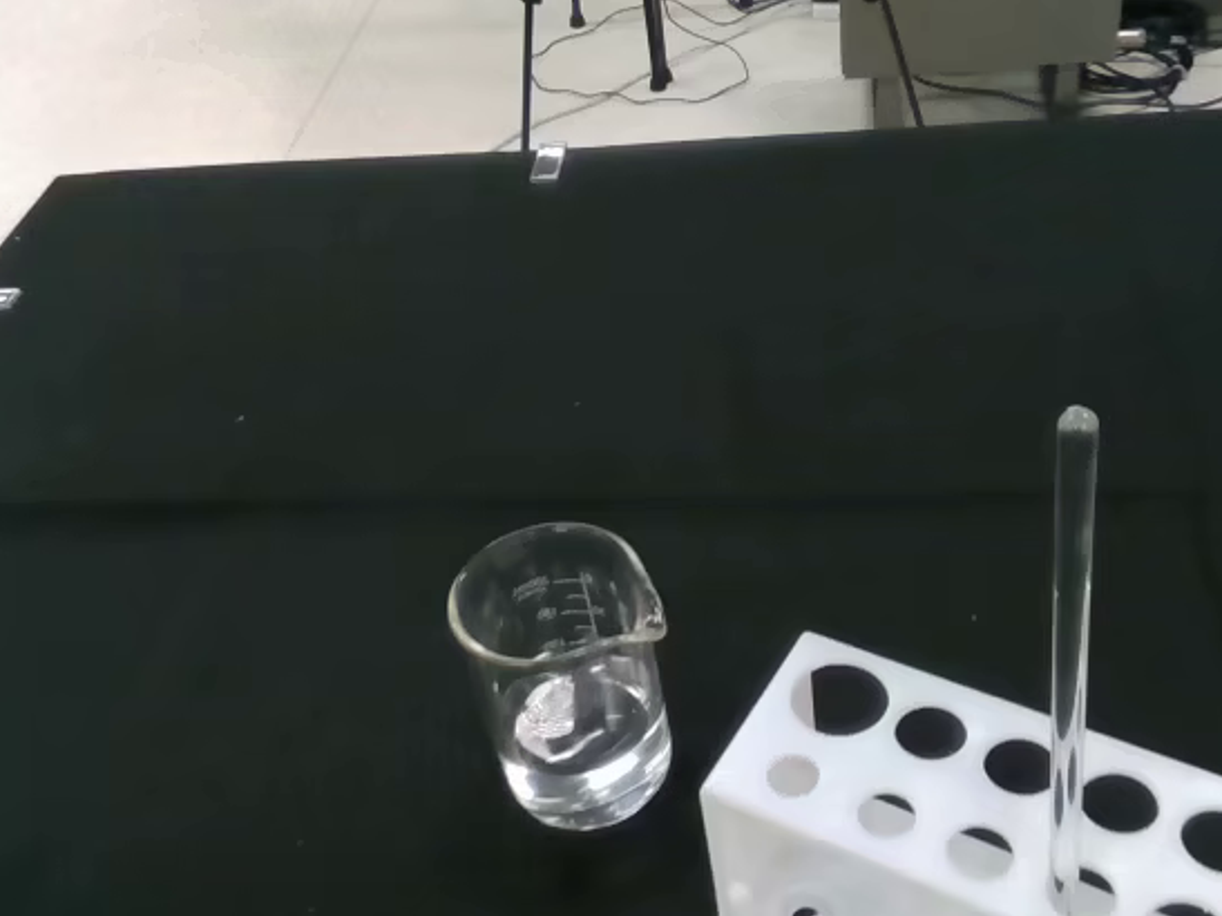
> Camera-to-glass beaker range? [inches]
20.4
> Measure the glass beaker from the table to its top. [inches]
3.9
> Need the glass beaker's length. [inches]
4.4
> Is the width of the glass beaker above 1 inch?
Yes
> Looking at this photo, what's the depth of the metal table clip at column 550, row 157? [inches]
35.1
